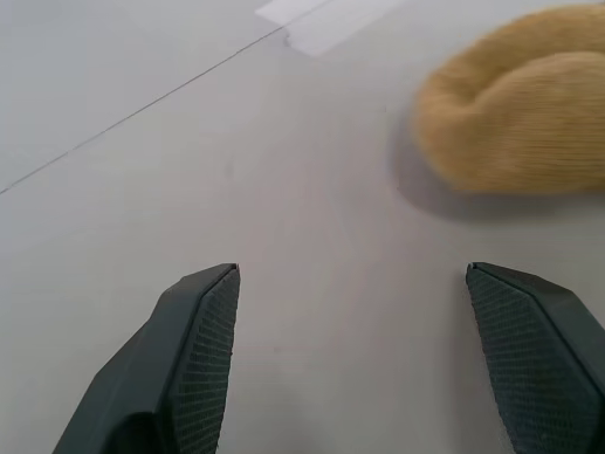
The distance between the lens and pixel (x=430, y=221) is 0.11 meters.
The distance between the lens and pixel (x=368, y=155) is 0.13 meters.
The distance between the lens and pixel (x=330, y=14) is 0.19 meters.
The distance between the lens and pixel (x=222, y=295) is 0.09 meters.
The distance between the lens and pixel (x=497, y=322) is 0.09 meters.
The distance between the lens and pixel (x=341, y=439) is 0.09 meters.
